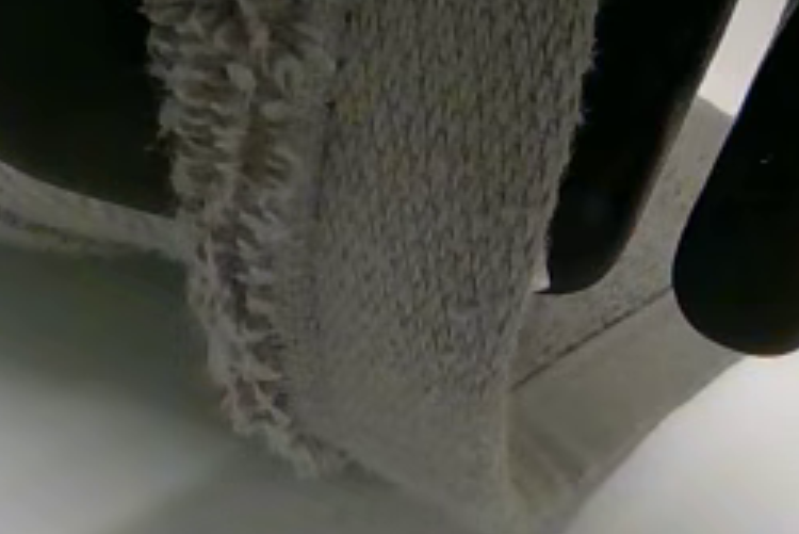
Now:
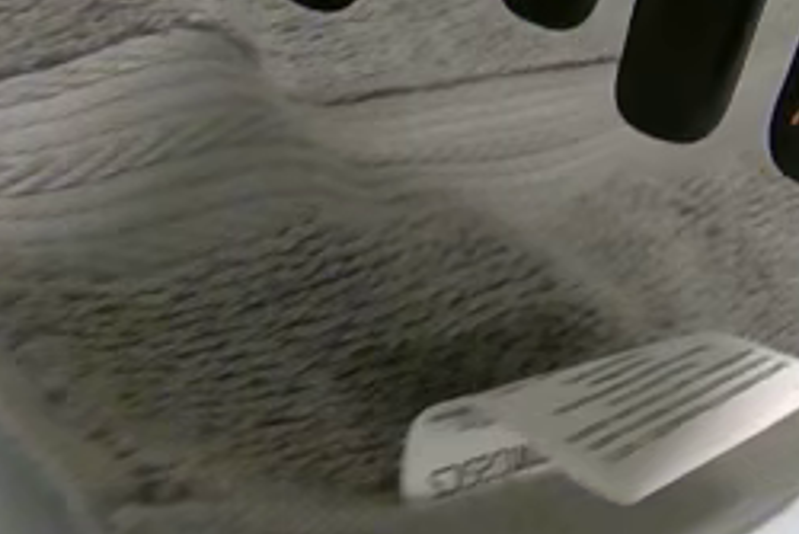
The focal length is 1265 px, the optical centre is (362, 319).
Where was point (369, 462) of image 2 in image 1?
moved
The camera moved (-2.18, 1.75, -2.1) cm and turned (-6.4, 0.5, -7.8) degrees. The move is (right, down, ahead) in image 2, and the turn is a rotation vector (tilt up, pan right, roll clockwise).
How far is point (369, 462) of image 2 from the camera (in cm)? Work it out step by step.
In image 1: it moved, so can't triangulate
Depth by eye ≈ 17.7 cm
